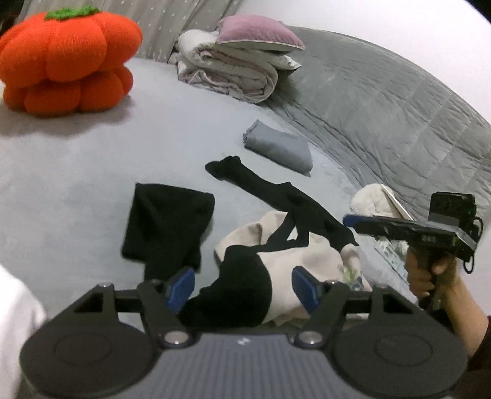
What's farther from the viewpoint: the grey bed located at (x=77, y=183) or the folded grey garment located at (x=279, y=150)?
A: the folded grey garment B: the grey bed
Answer:
A
Range to the pink pillow located at (x=260, y=33)?
A: 0.745 m B: 0.442 m
Answer:
A
What size is the folded grey garment located at (x=279, y=150) along its longest edge?
A: 0.109 m B: 0.355 m C: 0.197 m
Answer:
C
Judging from the image, how far is the pink pillow located at (x=260, y=33) from the grey bed located at (x=77, y=183)?
A: 0.938 m B: 1.405 m
Answer:
A
